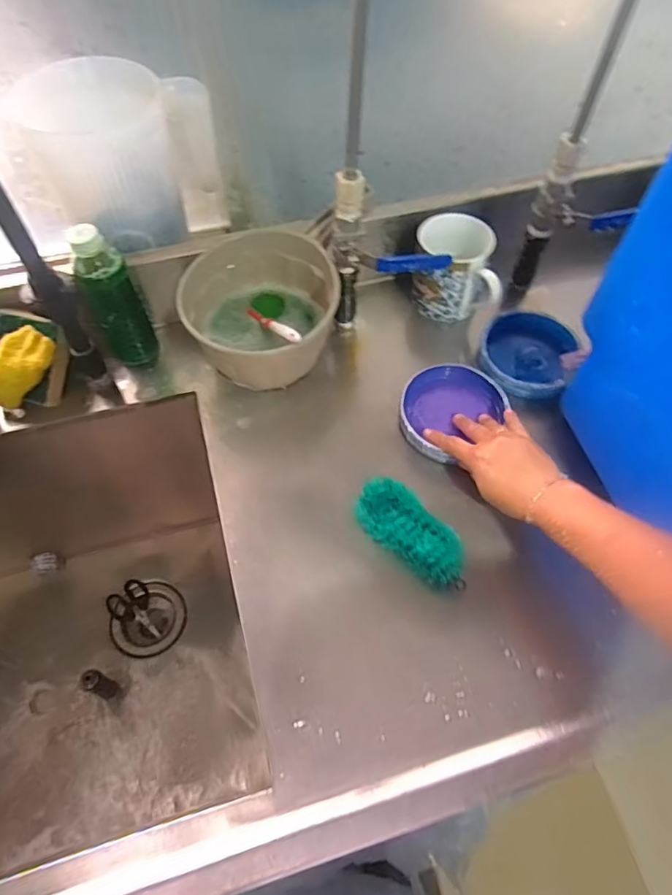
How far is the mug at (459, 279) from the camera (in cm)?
69.1
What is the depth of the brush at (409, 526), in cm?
56.0
